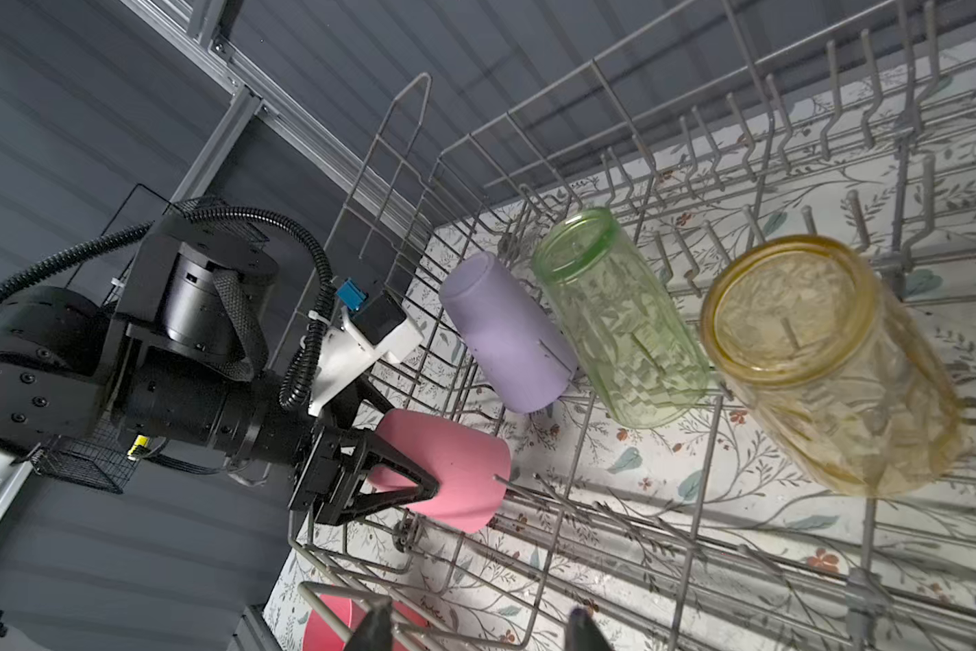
- Test item: indicate whether the pink cup at (454, 468) is located left or right of the gripper.
Options: right | left
- left
- Tool tip moves 90 mm along its heading. Still short of the pink cup at (454, 468) afterwards?
Options: No | Yes
- Yes
- Check the distance from my fingertips to the lilac cup at (509, 339).
Options: 304 mm | 174 mm
- 304 mm
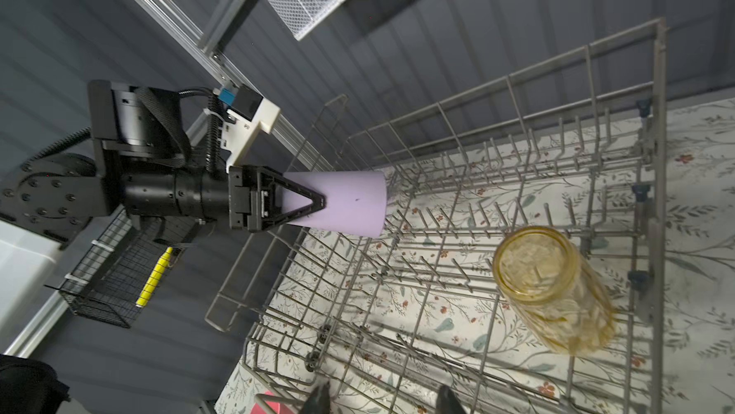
- Test item: indicate whether the lilac cup is located left or right of the gripper.
Options: right | left
- left
- Tool tip moves 500 mm along its heading. Still short of the lilac cup afterwards?
Options: No | Yes
- No
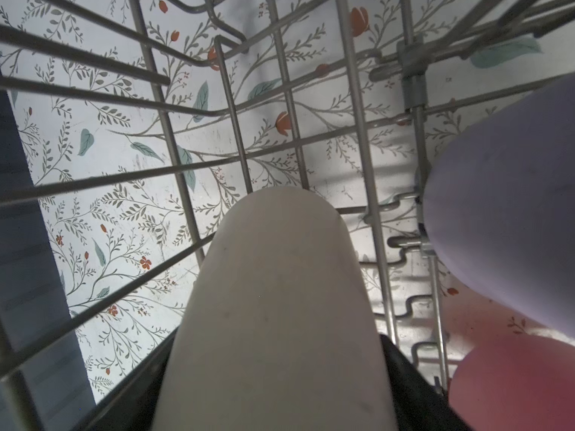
- Test item: indicate whether the lilac cup at (542, 194) is located left or right of the gripper.
Options: right | left
- right
